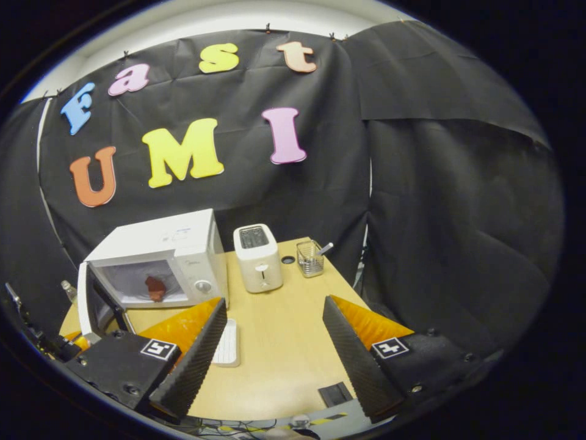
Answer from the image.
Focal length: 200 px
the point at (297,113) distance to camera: 0.787m
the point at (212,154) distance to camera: 0.772m
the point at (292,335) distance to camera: 0.424m
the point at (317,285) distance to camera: 0.613m
